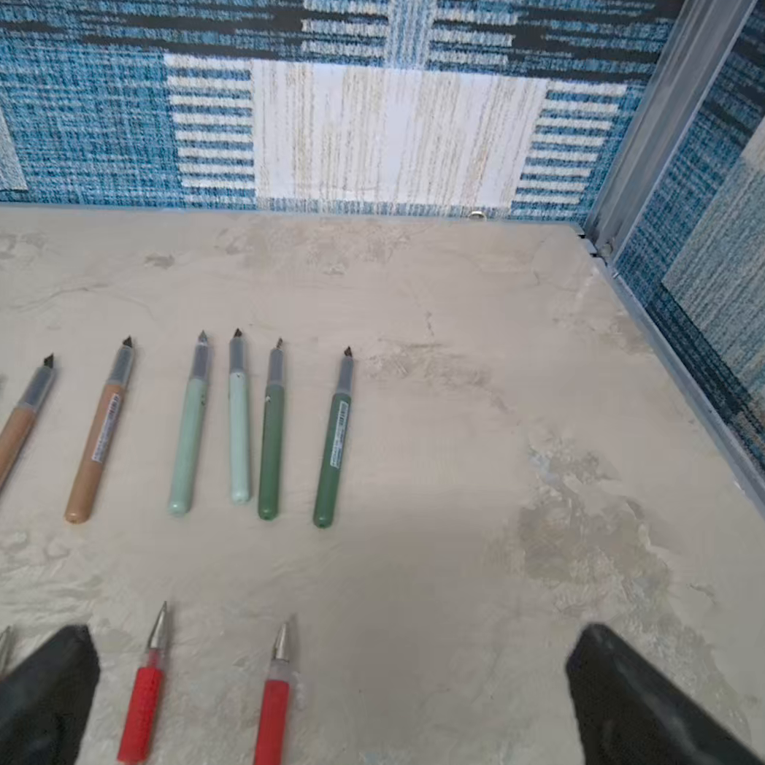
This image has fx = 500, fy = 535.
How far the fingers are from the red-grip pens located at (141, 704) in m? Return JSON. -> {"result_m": 0.143}
